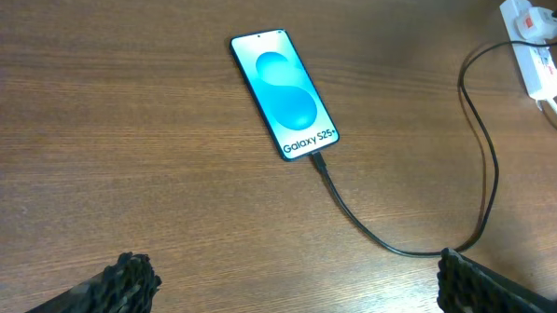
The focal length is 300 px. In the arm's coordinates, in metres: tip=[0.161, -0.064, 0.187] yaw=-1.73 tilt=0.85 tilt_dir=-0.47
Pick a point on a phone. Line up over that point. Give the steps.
Phone: pixel (303, 131)
Spot straight below the gripper: (223, 270)
Error right in the image ≈ 0.072 m
Error up in the image ≈ 0.145 m
Image right, in the arm's axes = (cos(yaw), sin(yaw)) = (cos(-1.73), sin(-1.73)) = (-0.159, -0.987)
Image up, in the arm's axes = (-sin(yaw), cos(yaw)) = (0.987, -0.159)
Move = error right × image right + error up × image up = 0.072 × (-0.159, -0.987) + 0.145 × (0.987, -0.159) = (0.132, -0.094) m
Target = tip + move = (0.161, -0.064) + (0.132, -0.094) = (0.293, -0.158) m
Distance to move = √(0.132² + (-0.094)²) = 0.162 m
Lined up before moving (within 0.02 m)? 0.162 ≥ 0.02, so no
